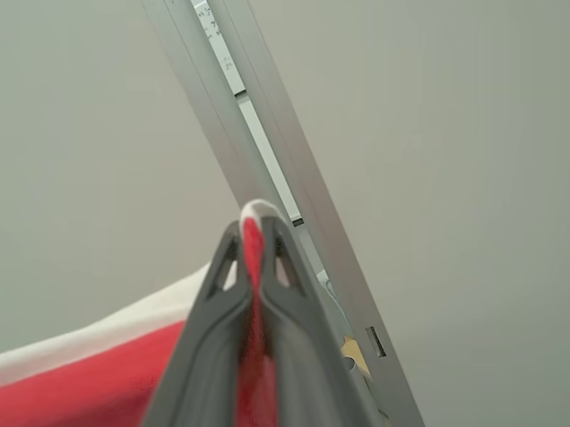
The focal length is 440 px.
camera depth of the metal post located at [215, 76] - 0.37 m
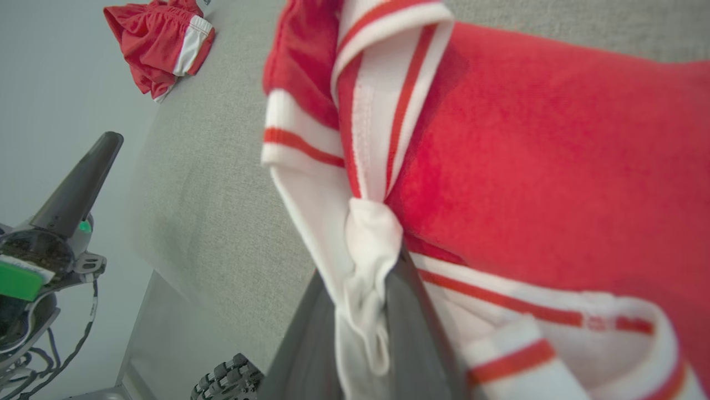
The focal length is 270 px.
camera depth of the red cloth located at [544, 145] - 0.09 m
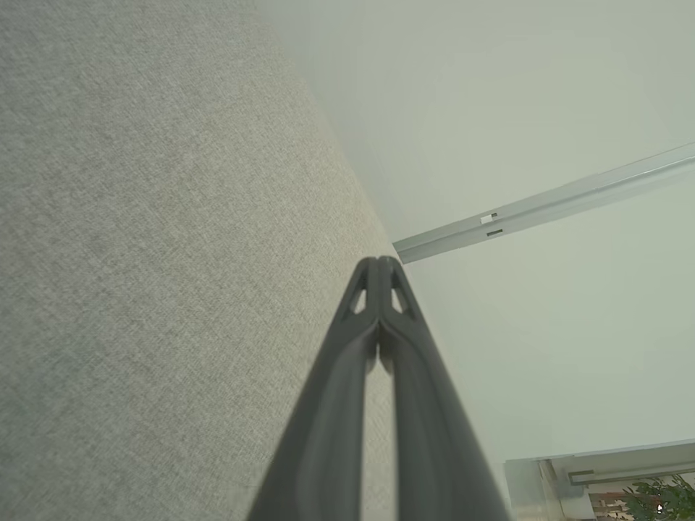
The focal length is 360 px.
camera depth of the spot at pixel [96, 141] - 0.16 m
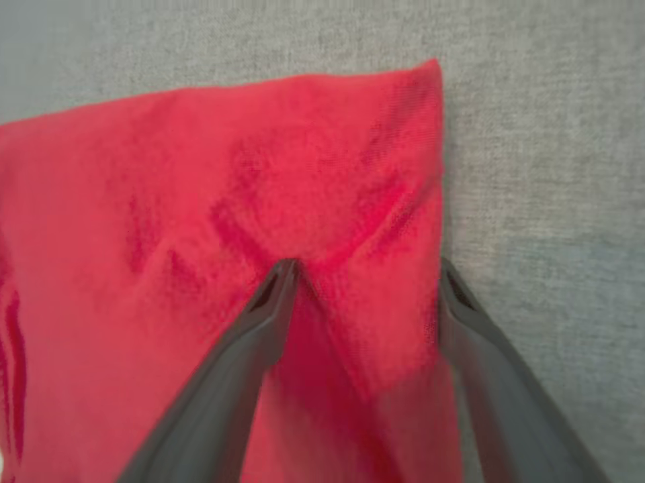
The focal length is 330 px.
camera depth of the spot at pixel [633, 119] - 0.07 m
